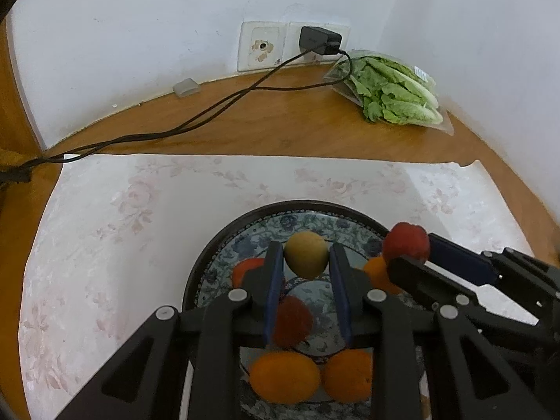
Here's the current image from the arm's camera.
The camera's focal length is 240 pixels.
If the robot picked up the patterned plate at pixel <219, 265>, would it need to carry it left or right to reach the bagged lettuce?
right
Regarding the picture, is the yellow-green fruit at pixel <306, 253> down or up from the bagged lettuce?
down
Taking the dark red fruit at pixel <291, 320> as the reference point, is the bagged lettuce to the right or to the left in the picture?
right
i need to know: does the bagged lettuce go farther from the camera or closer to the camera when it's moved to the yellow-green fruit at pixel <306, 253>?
closer
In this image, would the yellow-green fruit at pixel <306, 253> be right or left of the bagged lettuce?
left
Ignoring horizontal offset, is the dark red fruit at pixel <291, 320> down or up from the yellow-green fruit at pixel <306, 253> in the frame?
down
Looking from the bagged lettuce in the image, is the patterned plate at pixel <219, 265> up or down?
down
